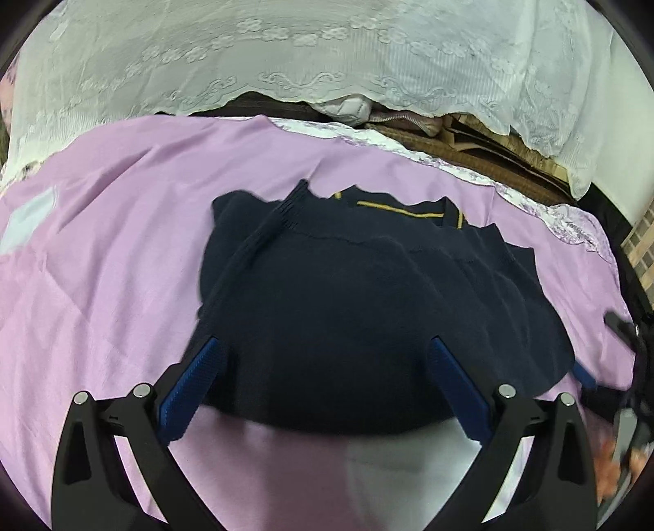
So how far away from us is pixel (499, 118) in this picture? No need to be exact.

Approximately 0.33 metres.

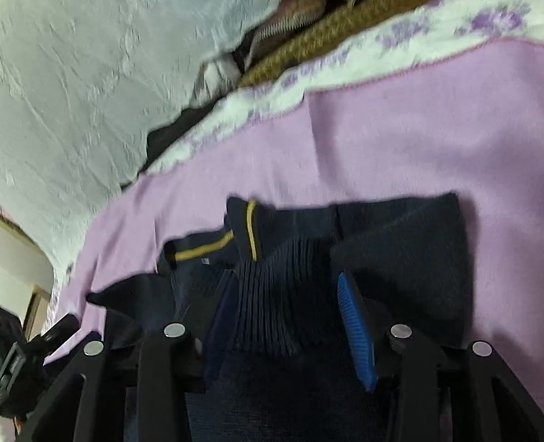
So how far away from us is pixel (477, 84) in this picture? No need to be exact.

Approximately 0.09 metres.

